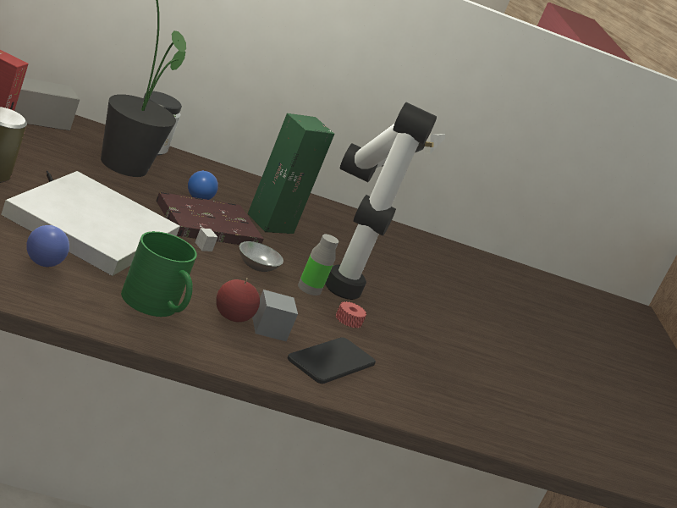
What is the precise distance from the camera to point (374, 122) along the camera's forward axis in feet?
8.619

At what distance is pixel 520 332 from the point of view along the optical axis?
2.427 metres

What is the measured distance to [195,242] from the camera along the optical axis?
2.231m

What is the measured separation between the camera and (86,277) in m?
1.978

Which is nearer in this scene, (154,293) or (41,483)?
(154,293)

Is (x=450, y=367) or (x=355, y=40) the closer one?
(x=450, y=367)

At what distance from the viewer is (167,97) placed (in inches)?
98.99

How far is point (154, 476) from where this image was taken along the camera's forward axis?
9.754ft

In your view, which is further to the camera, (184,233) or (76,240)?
(184,233)

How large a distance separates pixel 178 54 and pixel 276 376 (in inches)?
28.58

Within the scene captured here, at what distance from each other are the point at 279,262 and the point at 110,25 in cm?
63.4

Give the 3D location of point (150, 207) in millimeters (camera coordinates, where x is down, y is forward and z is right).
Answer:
(-84, 2293, -339)

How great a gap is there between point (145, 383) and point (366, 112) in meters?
0.800

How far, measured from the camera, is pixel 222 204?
237.4 cm

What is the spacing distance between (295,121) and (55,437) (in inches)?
41.25

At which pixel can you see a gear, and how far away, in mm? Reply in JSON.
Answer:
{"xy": [350, 314], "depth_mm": 2164}

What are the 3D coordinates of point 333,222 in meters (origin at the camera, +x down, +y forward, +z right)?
(-0.064, 2.558, -0.009)

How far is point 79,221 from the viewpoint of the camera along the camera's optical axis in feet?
6.794
